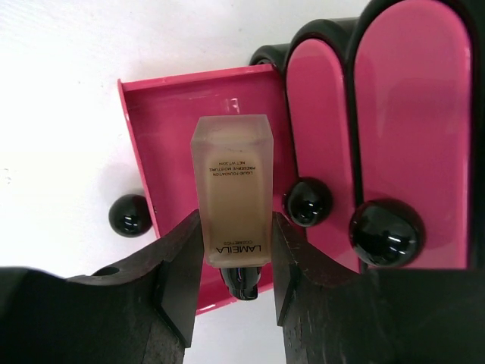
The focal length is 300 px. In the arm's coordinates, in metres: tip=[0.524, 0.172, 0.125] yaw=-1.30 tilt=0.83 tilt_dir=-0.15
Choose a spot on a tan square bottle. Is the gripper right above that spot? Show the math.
Tan square bottle: pixel (232, 186)
Where the gripper would land: (237, 218)
Gap right in the image ≈ -0.012 m
Gap up in the image ≈ 0.021 m
Image right, in the arm's axes = (cos(yaw), sin(yaw)) = (cos(-1.30), sin(-1.30)) = (0.267, -0.964)
Image up, in the arm's axes = (-sin(yaw), cos(yaw)) = (0.964, 0.267)
Move = gap right × image right + gap up × image up = -0.012 × (0.267, -0.964) + 0.021 × (0.964, 0.267) = (0.017, 0.017) m
New position = tip + move = (0.524, 0.172) + (0.017, 0.017) = (0.541, 0.189) m
Length of the move = √(0.017² + 0.017²) = 0.024 m
Lined up (within 0.02 m)? 0.024 ≥ 0.02, so no
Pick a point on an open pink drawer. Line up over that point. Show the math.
Open pink drawer: pixel (170, 113)
Where the gripper would land: (237, 218)
Gap right in the image ≈ -0.016 m
Gap up in the image ≈ 0.057 m
Image right, in the arm's axes = (cos(yaw), sin(yaw)) = (cos(-1.30), sin(-1.30)) = (0.267, -0.964)
Image up, in the arm's axes = (-sin(yaw), cos(yaw)) = (0.964, 0.267)
Move = gap right × image right + gap up × image up = -0.016 × (0.267, -0.964) + 0.057 × (0.964, 0.267) = (0.051, 0.031) m
New position = tip + move = (0.524, 0.172) + (0.051, 0.031) = (0.575, 0.203) m
Length of the move = √(0.051² + 0.031²) = 0.060 m
Lined up before moving (within 0.02 m)? 0.060 ≥ 0.02, so no
